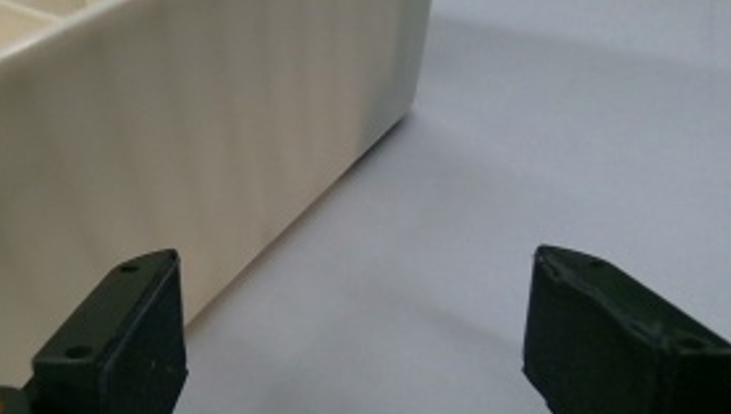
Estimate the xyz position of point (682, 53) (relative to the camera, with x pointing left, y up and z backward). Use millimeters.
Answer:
(-144, 70, -281)

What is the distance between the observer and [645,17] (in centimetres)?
31.1

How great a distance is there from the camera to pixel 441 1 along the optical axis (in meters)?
0.328

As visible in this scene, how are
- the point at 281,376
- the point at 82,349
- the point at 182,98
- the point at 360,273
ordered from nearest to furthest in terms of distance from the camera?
1. the point at 82,349
2. the point at 182,98
3. the point at 281,376
4. the point at 360,273

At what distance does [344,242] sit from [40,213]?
0.103m

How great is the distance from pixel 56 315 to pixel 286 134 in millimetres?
81

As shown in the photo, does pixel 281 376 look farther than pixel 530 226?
No

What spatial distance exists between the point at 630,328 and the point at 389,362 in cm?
8.2

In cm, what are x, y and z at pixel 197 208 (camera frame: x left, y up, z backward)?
(3.8, 0.0, -12.7)

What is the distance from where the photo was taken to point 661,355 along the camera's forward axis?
69mm

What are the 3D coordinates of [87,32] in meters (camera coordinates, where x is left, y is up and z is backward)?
(0.042, 0.026, -0.084)

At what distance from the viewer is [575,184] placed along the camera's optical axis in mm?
206

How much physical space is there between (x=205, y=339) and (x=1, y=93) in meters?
0.091

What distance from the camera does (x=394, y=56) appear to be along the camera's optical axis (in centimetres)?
19.1

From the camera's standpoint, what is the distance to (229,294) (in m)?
0.161

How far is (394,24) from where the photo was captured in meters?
0.181

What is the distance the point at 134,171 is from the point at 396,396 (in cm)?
8.2

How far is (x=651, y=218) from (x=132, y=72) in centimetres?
16.6

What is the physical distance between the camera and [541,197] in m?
0.200

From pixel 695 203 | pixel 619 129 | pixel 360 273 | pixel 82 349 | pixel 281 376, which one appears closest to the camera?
pixel 82 349

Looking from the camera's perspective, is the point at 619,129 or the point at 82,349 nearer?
the point at 82,349

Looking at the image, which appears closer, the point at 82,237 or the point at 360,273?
the point at 82,237

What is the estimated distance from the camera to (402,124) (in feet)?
0.759
